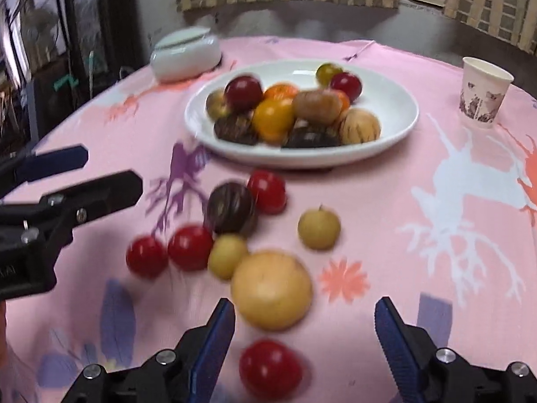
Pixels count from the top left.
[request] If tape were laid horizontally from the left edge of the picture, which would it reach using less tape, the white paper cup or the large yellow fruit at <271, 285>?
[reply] the large yellow fruit
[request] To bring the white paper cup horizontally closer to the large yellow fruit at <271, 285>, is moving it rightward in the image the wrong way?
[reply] yes
